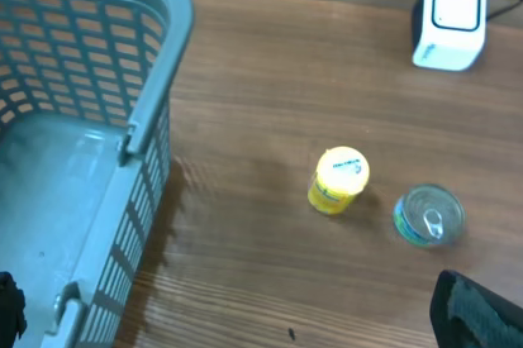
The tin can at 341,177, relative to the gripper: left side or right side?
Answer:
right
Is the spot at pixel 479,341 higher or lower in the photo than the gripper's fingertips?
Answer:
lower
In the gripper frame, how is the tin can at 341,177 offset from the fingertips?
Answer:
0.127 m to the right, 0.158 m down and 0.327 m forward
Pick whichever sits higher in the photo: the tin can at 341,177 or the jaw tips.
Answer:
the tin can at 341,177
